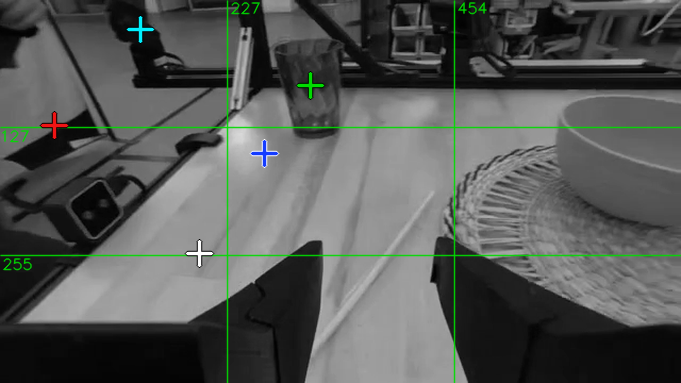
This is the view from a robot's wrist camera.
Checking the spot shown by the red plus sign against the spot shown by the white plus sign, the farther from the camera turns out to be the spot shown by the red plus sign.
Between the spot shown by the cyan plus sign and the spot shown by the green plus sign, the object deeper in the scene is the spot shown by the cyan plus sign.
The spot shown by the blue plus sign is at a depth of 44.7 cm.
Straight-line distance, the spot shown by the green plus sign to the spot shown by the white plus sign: 24.7 cm.
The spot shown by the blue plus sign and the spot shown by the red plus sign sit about 240.5 cm from each other.
